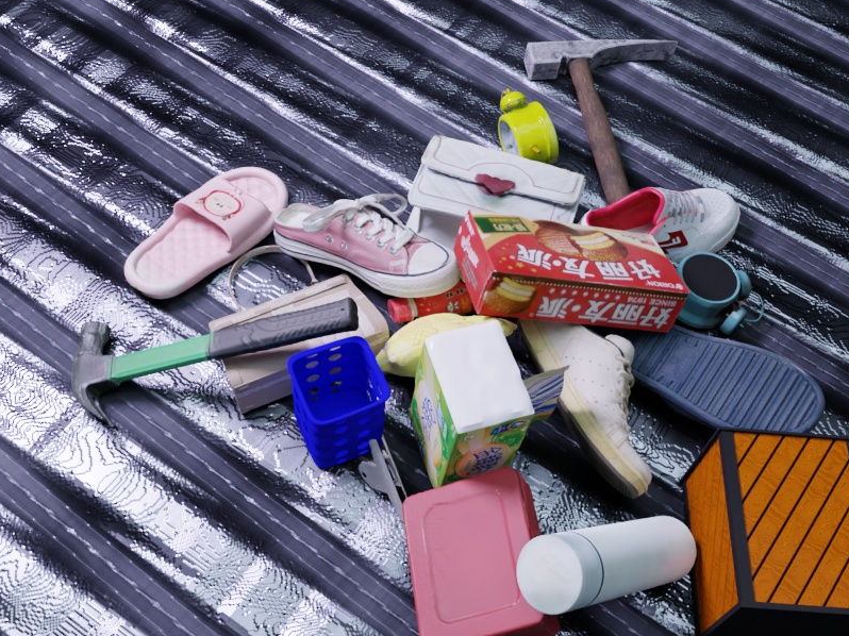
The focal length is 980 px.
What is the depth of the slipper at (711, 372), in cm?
108.3
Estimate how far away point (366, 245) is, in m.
1.059
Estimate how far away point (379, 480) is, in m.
0.979
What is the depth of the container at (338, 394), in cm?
100.5
